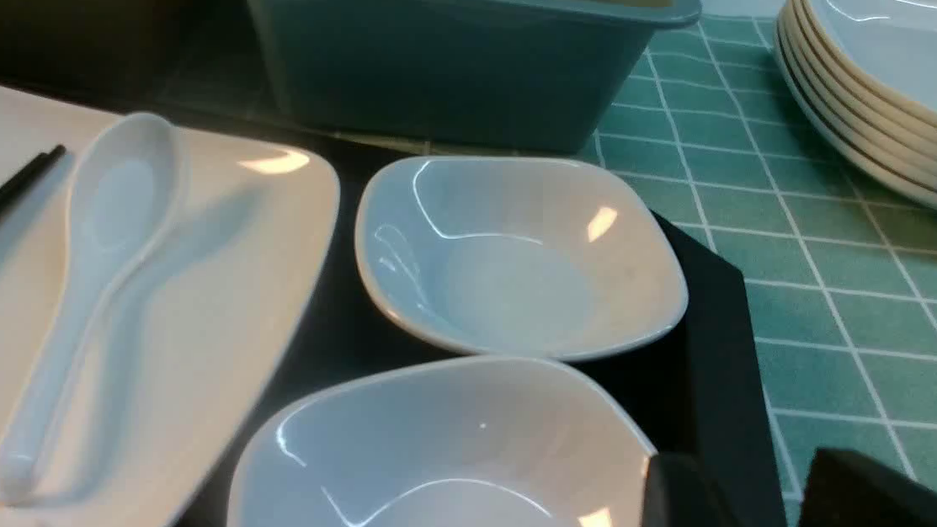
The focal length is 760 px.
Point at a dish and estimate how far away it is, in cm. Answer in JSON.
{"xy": [519, 265], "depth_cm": 33.1}
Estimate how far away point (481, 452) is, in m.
0.247
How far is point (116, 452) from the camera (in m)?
0.233
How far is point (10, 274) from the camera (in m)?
0.281
